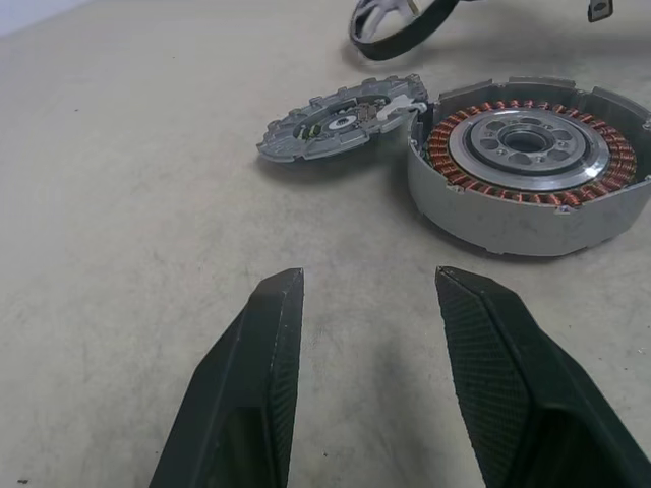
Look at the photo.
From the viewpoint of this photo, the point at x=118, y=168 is 19.8 centimetres away.
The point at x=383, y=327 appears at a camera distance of 11.5 centimetres.
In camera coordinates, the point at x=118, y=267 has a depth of 14.9 centimetres.
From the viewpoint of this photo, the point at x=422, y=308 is 11.7 centimetres away.
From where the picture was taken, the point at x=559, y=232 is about 11.7 centimetres away.
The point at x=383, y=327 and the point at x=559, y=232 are 5.9 centimetres apart.
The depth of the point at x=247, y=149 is 19.3 centimetres.
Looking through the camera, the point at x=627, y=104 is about 14.3 centimetres away.
